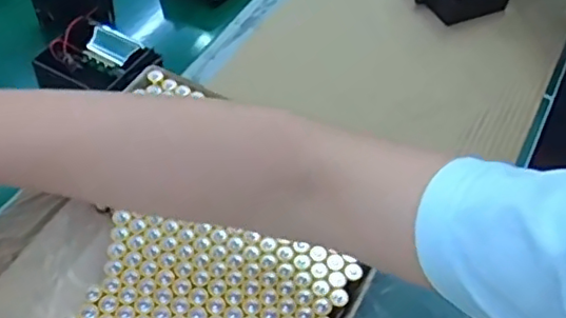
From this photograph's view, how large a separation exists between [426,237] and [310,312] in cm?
15.8

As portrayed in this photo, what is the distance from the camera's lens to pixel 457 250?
0.963ft

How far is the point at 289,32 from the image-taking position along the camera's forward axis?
0.89 m

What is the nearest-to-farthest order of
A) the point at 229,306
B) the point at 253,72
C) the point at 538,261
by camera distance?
the point at 538,261
the point at 229,306
the point at 253,72

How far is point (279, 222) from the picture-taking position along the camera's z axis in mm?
364

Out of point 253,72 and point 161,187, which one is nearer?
point 161,187

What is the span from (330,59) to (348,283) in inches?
17.60

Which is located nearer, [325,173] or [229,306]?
[325,173]

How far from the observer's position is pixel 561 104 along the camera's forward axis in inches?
35.55

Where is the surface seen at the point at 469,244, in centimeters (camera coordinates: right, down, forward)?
(8.5, 4.0, 29.1)

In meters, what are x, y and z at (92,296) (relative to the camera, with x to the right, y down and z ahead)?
(-0.131, 0.095, 0.425)

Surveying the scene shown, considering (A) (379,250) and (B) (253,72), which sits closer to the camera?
(A) (379,250)

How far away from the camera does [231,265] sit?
451 mm

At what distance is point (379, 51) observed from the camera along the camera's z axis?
2.525ft

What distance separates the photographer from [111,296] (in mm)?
427

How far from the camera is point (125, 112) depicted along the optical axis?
14.24 inches

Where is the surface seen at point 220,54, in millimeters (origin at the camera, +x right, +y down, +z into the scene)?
(-65, -107, 656)

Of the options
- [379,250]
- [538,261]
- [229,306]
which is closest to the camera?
[538,261]

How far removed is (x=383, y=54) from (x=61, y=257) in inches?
17.75

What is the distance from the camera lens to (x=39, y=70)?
59.7 centimetres

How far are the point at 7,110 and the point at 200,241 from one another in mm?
168

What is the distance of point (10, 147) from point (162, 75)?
0.21 m

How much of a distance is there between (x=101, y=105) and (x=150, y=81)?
0.647ft
